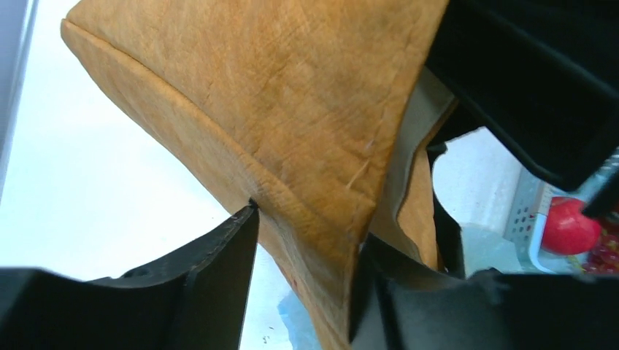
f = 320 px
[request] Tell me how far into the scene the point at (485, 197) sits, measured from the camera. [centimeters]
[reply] 46.7 cm.
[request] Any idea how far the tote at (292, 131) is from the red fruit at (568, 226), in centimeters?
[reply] 44.0 cm.
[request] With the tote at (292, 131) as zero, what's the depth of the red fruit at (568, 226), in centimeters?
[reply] 27.6 cm.
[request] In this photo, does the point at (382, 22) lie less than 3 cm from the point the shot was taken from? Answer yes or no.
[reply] No.
